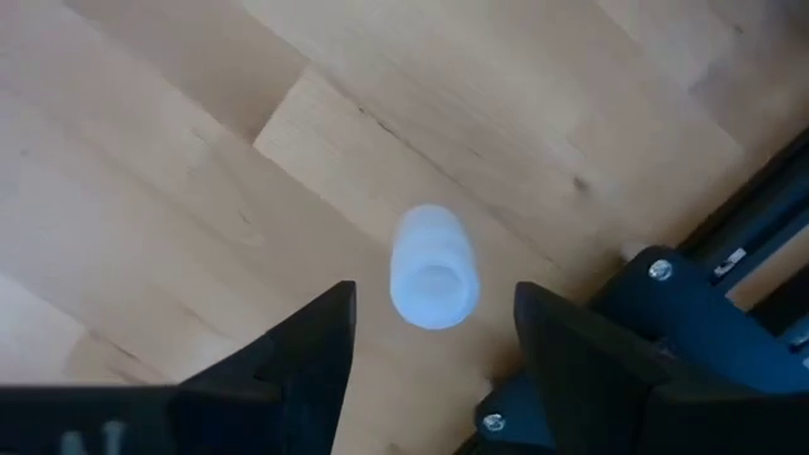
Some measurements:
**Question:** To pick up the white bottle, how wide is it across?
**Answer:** approx. 3.1 cm

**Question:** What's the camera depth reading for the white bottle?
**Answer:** approx. 14.3 cm

